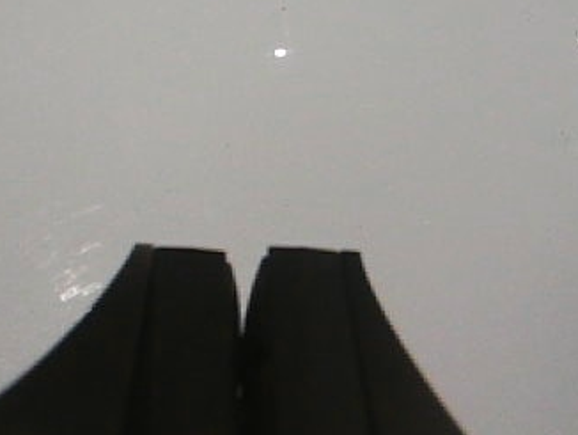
Query: Which one is deeper in the image, the spot at pixel (36, 231) or the spot at pixel (151, 66)?
[A] the spot at pixel (151, 66)
[B] the spot at pixel (36, 231)
Result: [A] the spot at pixel (151, 66)
Query: Which one is deeper in the image, the spot at pixel (559, 18) or the spot at pixel (451, 308)?
[A] the spot at pixel (451, 308)
[B] the spot at pixel (559, 18)
Result: [B] the spot at pixel (559, 18)
Query: Which one is deeper in the image, the spot at pixel (20, 247) or the spot at pixel (445, 29)?
[A] the spot at pixel (20, 247)
[B] the spot at pixel (445, 29)
Result: [B] the spot at pixel (445, 29)
Query: From where this photo was taken, how far away is the spot at pixel (222, 150)?
[A] 252 millimetres
[B] 126 millimetres
[C] 504 millimetres
[D] 63 millimetres
Result: [C] 504 millimetres
